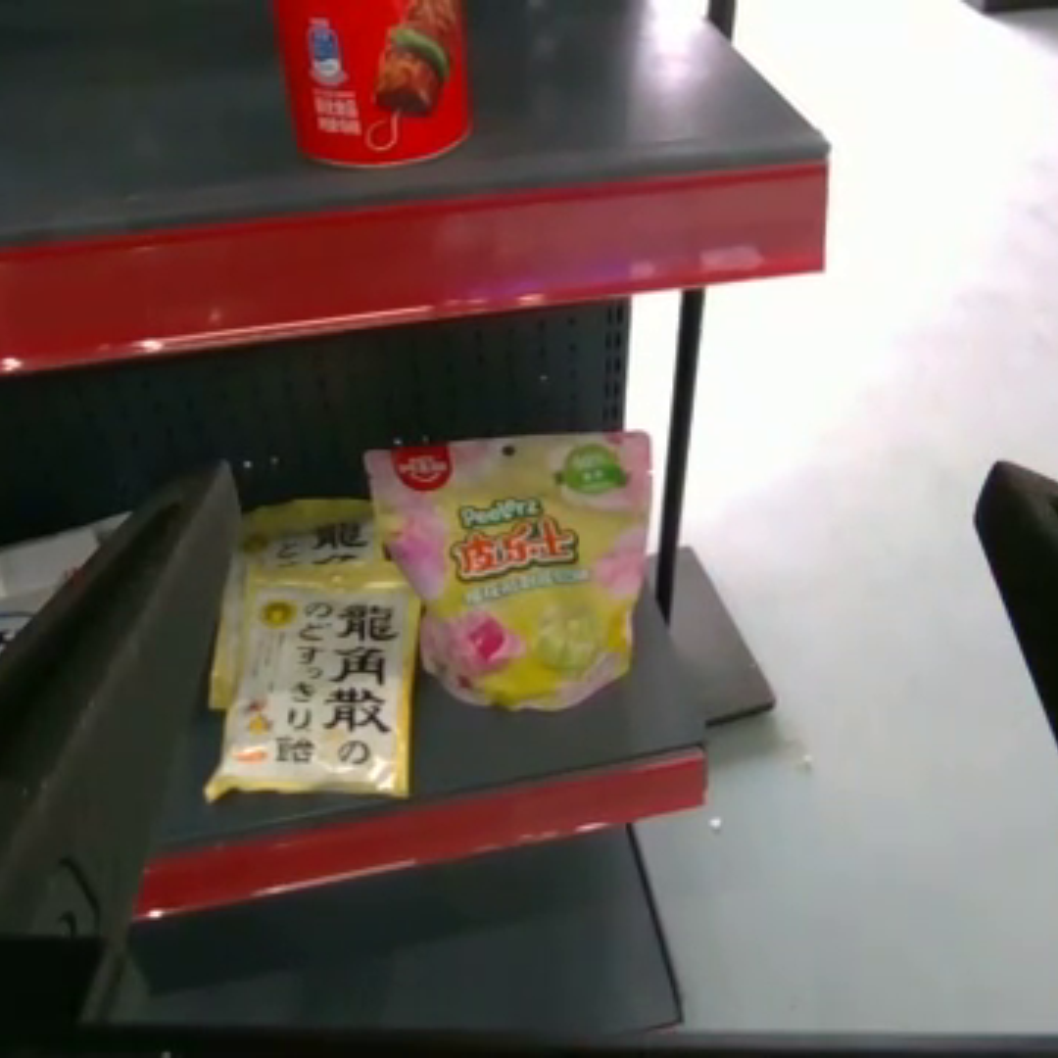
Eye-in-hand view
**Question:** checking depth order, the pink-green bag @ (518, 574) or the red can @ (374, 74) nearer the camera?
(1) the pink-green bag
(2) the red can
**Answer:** 2

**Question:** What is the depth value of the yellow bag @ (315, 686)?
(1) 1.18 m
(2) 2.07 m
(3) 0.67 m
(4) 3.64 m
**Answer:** 3

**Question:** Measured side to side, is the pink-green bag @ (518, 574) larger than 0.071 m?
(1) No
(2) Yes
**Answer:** 2

